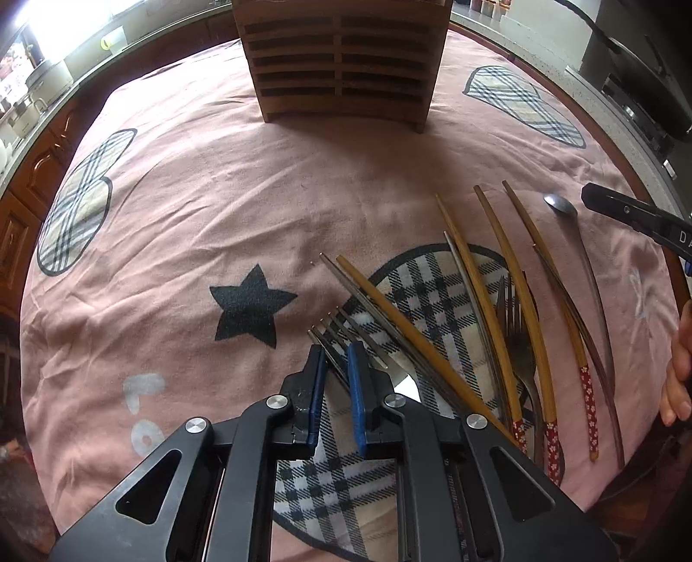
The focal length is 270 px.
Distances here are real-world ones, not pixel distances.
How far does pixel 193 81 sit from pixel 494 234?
0.42 meters

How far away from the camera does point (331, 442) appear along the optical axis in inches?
4.39

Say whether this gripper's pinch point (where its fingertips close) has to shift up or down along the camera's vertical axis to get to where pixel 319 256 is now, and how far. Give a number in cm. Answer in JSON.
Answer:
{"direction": "up", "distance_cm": 4.9}

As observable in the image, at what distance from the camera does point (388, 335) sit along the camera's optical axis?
13.0cm

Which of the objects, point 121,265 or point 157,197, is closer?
point 121,265

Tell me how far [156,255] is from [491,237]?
21.6 cm

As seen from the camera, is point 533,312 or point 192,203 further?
point 192,203

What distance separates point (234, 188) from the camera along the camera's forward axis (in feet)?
0.54

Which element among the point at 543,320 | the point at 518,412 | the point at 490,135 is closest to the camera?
the point at 518,412

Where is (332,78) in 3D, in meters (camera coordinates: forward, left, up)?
(0.159, 0.000, 0.156)

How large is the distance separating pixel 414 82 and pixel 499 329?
179mm

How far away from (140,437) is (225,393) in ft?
0.23

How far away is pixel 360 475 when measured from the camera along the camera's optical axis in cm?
10.4

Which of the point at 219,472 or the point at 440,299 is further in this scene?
the point at 440,299

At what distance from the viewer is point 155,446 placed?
0.10 metres

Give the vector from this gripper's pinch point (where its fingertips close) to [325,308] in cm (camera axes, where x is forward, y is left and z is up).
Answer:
(0.5, 0.3, 2.2)

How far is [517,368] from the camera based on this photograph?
119 millimetres

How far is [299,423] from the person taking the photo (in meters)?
0.07

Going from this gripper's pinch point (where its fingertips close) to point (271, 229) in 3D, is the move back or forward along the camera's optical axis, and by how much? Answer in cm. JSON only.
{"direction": "forward", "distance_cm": 2.1}

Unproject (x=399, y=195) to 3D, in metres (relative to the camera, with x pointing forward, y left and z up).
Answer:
(0.161, -0.043, 0.056)

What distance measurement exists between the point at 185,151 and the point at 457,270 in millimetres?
233

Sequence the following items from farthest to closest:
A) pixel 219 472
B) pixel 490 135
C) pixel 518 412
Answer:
pixel 490 135, pixel 518 412, pixel 219 472

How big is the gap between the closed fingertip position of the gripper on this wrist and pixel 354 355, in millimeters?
25

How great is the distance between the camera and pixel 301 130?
0.19m

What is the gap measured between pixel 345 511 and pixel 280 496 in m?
0.03

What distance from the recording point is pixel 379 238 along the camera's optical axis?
14.8 centimetres

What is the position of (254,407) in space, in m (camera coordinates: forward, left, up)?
(0.075, 0.024, -0.039)
